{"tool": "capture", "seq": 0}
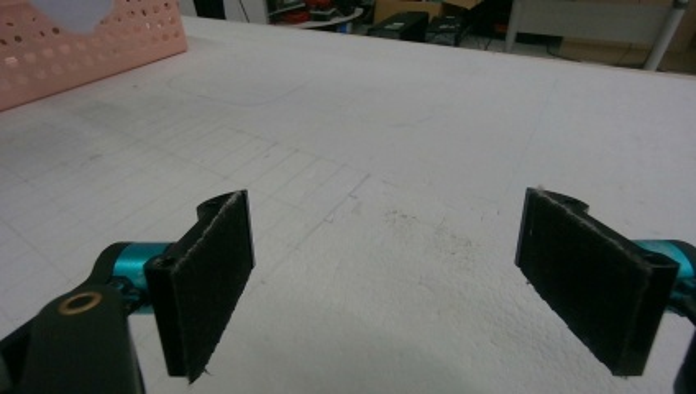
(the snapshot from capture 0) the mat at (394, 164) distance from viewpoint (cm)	22.8
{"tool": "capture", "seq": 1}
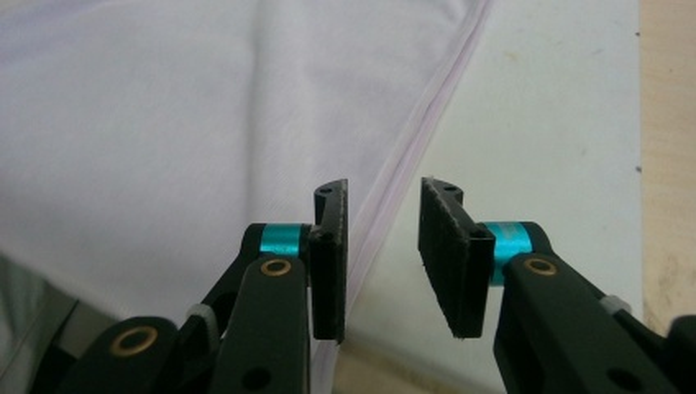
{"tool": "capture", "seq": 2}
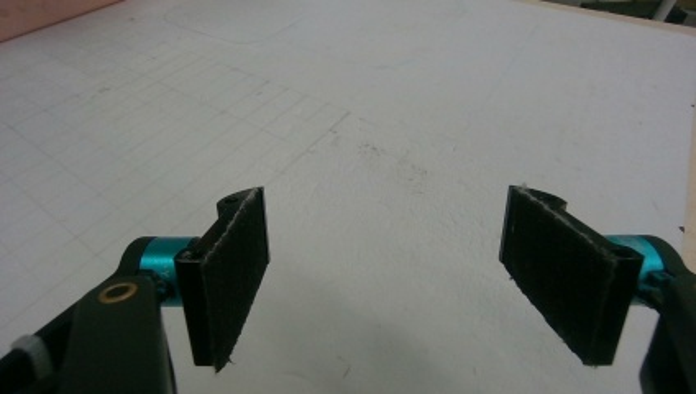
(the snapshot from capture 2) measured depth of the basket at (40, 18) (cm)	36.0
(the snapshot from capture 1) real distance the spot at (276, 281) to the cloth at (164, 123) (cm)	17.9
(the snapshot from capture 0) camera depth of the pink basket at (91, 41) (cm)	36.6
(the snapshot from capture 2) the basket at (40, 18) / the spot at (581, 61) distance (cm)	51.2
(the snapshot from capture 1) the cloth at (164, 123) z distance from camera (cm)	20.6
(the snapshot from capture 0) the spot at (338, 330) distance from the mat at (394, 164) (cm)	11.9
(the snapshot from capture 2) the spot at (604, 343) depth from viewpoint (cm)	6.9
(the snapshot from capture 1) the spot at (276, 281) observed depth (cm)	6.5
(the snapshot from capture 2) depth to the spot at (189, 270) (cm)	6.6
